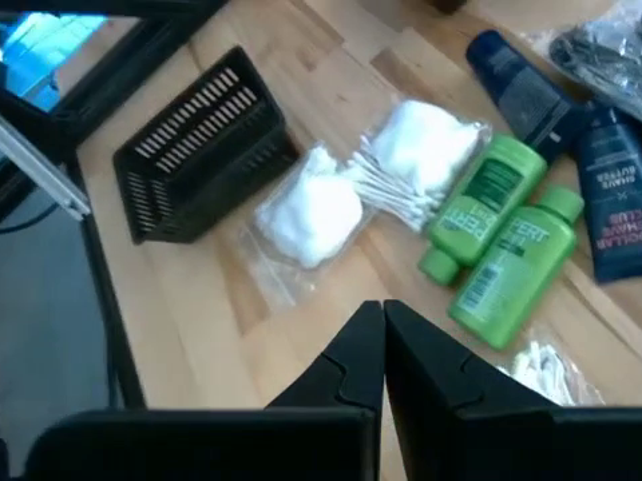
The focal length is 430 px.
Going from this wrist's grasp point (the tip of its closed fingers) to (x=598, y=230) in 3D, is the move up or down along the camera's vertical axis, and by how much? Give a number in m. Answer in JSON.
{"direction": "up", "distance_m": 0.024}

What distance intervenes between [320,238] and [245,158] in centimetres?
8.6

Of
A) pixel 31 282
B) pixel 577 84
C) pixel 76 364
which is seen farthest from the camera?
pixel 31 282

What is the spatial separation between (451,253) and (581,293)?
0.248ft

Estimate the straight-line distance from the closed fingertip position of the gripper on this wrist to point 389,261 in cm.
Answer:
19.4

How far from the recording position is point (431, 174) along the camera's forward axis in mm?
286

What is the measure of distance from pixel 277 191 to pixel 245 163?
0.03m

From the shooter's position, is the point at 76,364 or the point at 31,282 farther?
the point at 31,282

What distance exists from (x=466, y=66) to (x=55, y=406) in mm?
1946

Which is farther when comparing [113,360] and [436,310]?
[113,360]

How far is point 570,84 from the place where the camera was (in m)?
0.26

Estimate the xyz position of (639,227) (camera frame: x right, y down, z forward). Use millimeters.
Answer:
(174, -7, 224)

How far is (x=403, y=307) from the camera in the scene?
0.10 meters

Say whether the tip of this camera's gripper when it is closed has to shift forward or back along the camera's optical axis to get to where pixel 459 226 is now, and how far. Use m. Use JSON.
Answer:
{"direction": "forward", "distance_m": 0.148}

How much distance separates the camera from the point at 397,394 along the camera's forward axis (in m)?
0.09

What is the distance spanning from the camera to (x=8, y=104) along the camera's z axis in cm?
48.6

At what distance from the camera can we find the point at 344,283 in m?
0.31

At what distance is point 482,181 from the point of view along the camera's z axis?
0.26 m

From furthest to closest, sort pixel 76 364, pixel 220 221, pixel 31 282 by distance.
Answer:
pixel 31 282, pixel 76 364, pixel 220 221

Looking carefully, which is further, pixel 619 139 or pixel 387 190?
pixel 387 190

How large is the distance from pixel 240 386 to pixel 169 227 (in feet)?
0.45

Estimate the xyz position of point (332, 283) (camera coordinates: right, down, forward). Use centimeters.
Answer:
(0.9, 3.2, 31.6)

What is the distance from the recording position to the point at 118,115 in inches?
21.02

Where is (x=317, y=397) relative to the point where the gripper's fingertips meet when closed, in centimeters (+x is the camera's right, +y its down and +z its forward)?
(-1.8, 0.3, -4.8)

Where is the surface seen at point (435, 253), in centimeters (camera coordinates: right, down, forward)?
(7.1, 0.8, 26.2)

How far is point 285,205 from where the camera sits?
0.33m

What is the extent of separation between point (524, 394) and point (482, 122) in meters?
0.27
